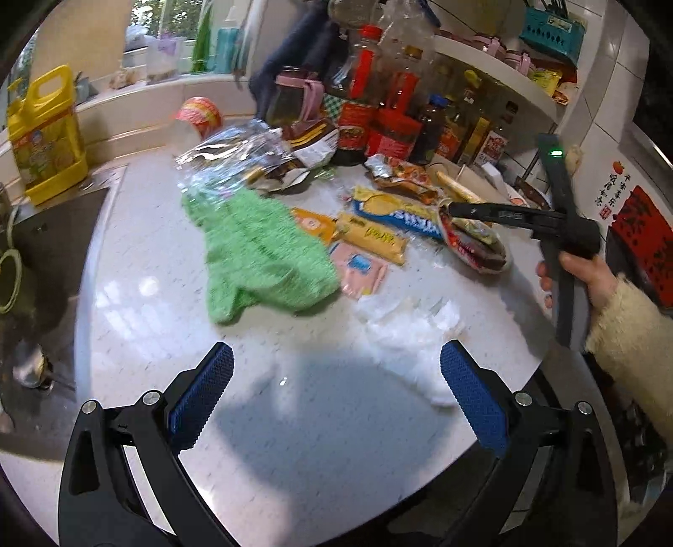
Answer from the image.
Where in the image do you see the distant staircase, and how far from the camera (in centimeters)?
I can't find the distant staircase in this picture.
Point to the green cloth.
<261, 257>
